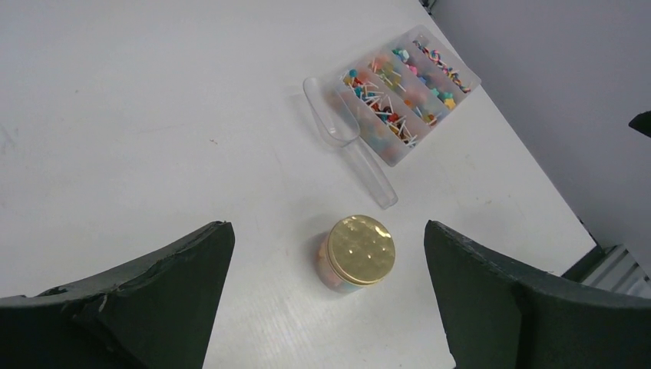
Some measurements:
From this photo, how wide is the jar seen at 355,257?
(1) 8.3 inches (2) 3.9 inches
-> 2
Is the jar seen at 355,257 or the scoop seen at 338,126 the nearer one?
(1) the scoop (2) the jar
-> 2
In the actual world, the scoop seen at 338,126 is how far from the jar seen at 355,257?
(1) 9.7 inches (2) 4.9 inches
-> 1
